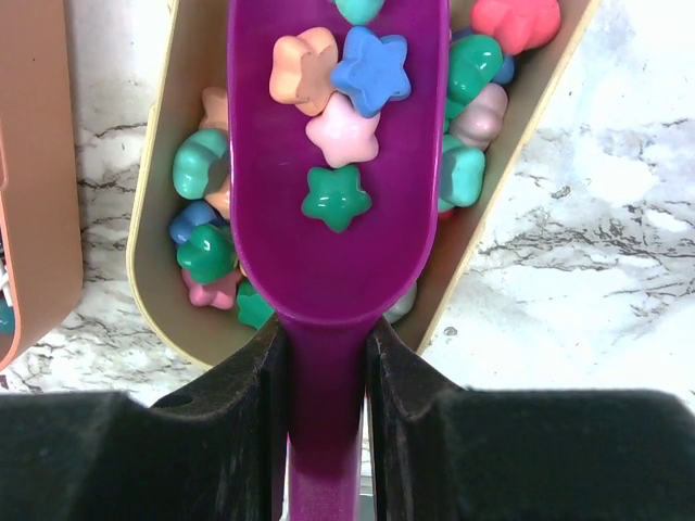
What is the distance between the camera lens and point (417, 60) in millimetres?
113

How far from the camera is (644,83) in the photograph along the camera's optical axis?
0.15 metres

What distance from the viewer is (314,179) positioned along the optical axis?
13.0 cm

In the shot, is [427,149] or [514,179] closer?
[427,149]

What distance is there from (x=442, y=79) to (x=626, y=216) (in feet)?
0.35

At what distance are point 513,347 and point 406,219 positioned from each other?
3.98 inches

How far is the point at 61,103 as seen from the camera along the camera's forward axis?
0.15 m

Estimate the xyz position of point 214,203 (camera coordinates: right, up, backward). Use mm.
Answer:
(-49, 22, -153)

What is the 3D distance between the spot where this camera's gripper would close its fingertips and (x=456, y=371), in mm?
79

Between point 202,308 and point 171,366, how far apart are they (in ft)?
0.19

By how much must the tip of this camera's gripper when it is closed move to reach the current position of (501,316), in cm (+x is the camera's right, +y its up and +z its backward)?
(7.1, -0.4, -3.6)

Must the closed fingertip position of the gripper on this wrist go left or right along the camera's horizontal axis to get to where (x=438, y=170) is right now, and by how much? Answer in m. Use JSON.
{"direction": "right", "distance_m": 0.029}

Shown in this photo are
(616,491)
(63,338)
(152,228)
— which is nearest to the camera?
(616,491)

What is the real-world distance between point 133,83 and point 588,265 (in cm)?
19.2

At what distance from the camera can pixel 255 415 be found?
0.249 feet

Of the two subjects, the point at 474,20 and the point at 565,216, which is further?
the point at 565,216

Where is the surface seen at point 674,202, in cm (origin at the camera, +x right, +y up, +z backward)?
(12.5, 2.4, -16.2)

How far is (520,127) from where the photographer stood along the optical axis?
12.0 cm

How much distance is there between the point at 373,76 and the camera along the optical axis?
11.3 centimetres

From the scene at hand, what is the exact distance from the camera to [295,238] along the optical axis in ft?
0.43

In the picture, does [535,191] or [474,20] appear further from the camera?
[535,191]

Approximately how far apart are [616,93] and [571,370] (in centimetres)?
11.8

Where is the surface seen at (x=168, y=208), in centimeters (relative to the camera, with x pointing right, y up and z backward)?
(-6.2, 1.9, -14.5)

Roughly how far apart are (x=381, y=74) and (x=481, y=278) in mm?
98

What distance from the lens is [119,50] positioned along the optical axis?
15.2cm

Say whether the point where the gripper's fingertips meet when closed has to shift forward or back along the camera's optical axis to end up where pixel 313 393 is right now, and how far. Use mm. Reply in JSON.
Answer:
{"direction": "back", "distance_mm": 30}

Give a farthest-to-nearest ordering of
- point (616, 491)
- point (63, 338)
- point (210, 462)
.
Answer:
point (63, 338) → point (210, 462) → point (616, 491)
